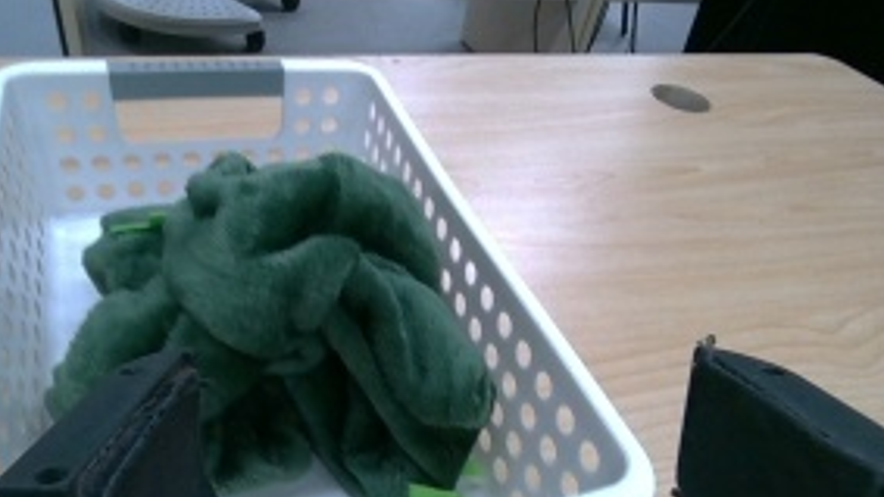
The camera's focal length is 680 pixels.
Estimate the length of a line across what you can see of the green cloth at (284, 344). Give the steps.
True size: about 11.2 cm
Opposite edges: (248, 483), (335, 154)
Size in the image = sqrt((335 - 248)^2 + (483 - 154)^2) = 340 px
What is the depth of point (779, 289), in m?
0.376
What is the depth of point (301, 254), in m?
0.195
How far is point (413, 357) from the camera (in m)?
0.218
